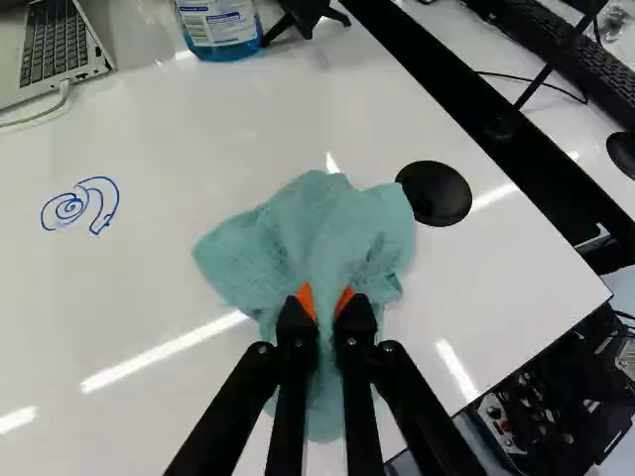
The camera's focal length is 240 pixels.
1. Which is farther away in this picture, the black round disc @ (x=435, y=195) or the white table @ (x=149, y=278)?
The more distant is the black round disc.
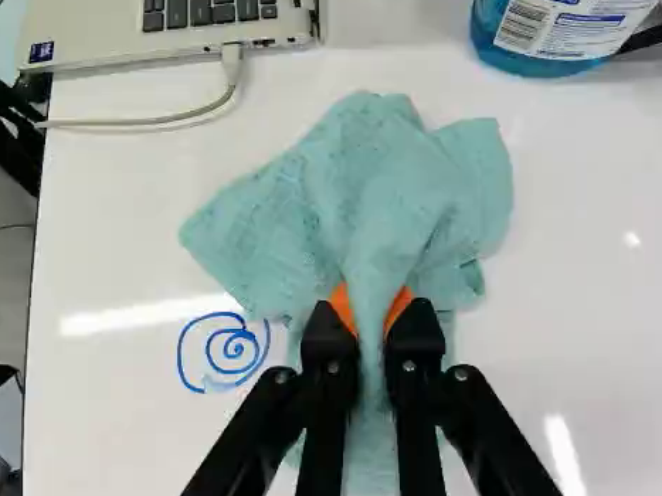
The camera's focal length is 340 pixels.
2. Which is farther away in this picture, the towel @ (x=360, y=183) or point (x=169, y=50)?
The more distant is point (x=169, y=50).
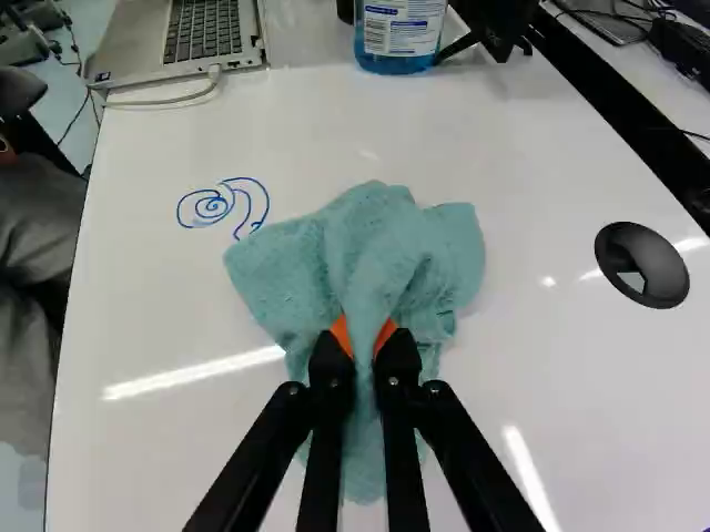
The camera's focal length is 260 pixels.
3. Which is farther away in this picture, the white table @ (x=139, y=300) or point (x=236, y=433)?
The more distant is the white table @ (x=139, y=300).
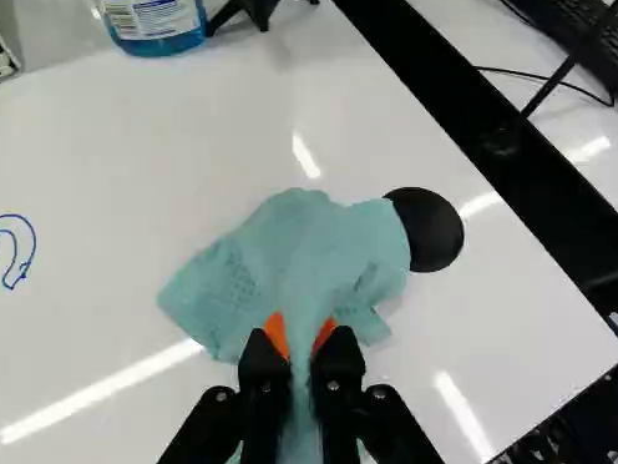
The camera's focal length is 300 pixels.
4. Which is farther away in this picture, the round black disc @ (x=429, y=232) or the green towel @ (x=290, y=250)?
The more distant is the round black disc.
